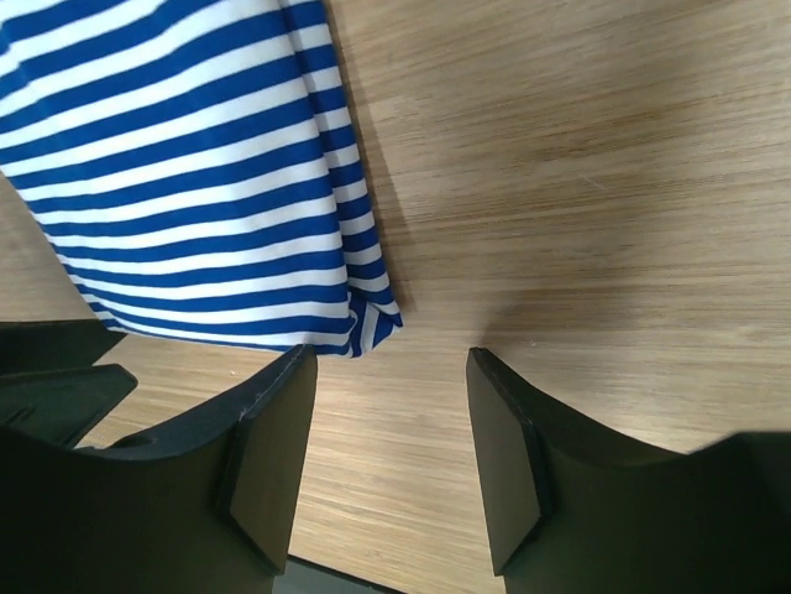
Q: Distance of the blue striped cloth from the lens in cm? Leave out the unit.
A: 13.8
